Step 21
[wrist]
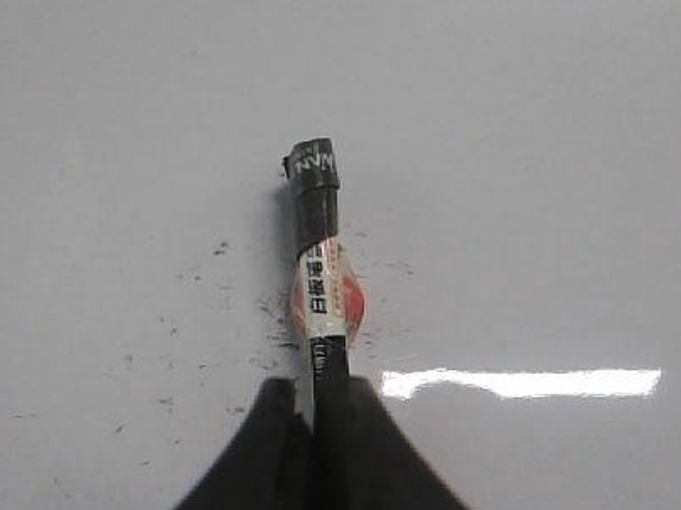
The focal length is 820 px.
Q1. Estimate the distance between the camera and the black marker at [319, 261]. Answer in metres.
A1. 0.315 m

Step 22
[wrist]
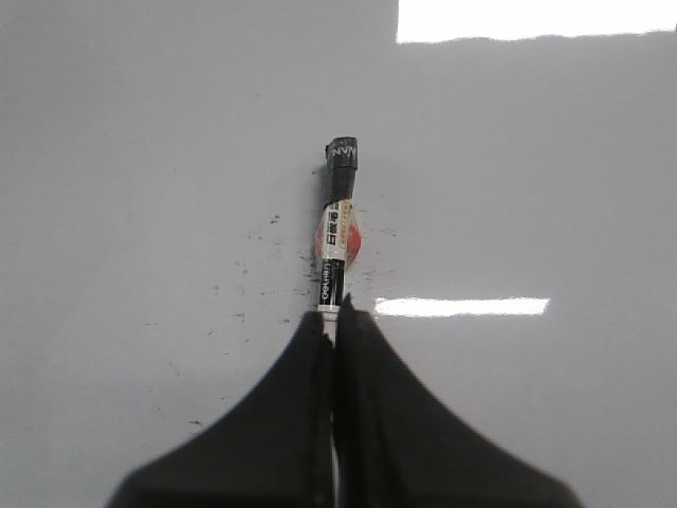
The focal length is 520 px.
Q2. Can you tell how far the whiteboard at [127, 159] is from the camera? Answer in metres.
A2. 0.355 m

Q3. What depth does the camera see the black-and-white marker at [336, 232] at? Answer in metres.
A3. 0.313 m

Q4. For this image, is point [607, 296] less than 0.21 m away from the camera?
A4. no

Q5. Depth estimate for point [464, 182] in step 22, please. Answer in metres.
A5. 0.351 m

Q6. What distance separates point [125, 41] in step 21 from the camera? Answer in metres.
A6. 0.366 m

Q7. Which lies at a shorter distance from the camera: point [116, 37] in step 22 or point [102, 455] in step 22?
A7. point [102, 455] in step 22

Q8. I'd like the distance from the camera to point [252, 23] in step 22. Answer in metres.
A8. 0.376 m

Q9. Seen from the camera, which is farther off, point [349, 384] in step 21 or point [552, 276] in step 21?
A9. point [552, 276] in step 21

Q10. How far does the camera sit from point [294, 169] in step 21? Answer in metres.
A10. 0.326 m

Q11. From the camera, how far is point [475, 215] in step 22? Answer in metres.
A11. 0.346 m

